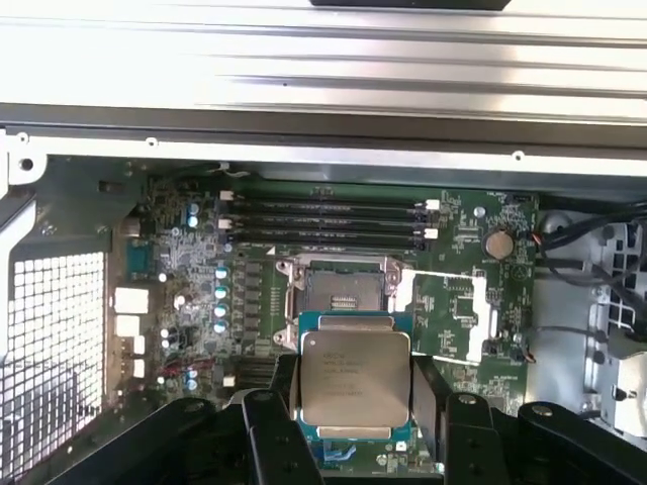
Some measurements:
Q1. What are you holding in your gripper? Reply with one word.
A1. CPU

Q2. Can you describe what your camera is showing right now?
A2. A black gripper holds a processor over a green circuit board with a socket and memory slots, inside an open metal computer case.

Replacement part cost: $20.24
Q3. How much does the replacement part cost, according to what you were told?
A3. It costs $20.24.

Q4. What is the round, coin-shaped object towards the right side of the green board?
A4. It is a coin cell battery.

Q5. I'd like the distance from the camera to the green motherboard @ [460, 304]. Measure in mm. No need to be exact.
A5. 303 mm

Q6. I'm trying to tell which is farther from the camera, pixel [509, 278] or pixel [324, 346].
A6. Pixel [509, 278]

